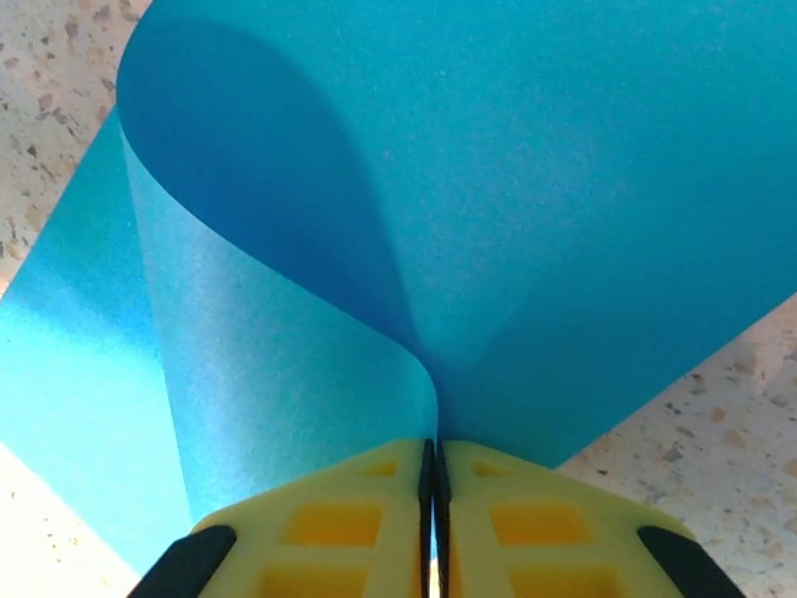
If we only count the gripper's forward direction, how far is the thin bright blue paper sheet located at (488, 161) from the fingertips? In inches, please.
0.5 in

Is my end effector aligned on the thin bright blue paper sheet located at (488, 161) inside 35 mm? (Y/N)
N

